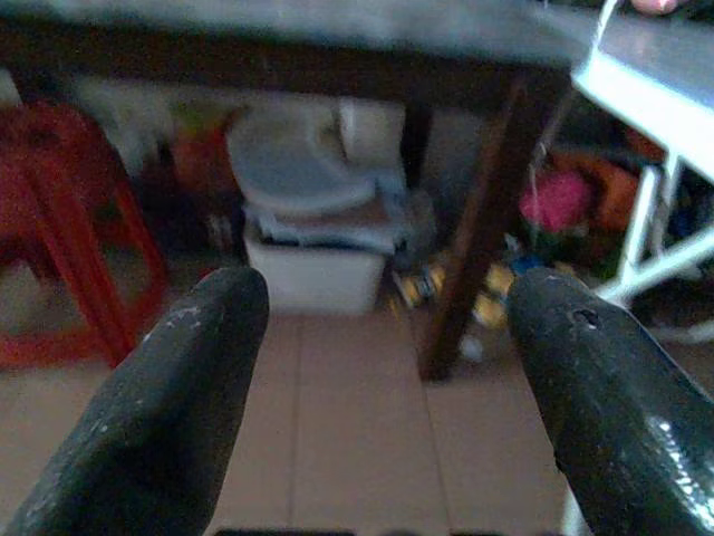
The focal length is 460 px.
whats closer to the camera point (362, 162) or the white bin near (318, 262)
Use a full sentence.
Looking at point (362, 162) and the white bin near (318, 262), the camera sits closer to the white bin near (318, 262).

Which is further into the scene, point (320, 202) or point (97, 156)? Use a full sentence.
Ranking point (320, 202) and point (97, 156) by depth, the farther comes out as point (320, 202).

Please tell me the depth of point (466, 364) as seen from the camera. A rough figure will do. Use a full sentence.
Judging by eye, point (466, 364) is 103 centimetres from the camera.

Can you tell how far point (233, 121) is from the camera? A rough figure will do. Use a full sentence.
The distance from the camera to point (233, 121) comes out to 110 centimetres.

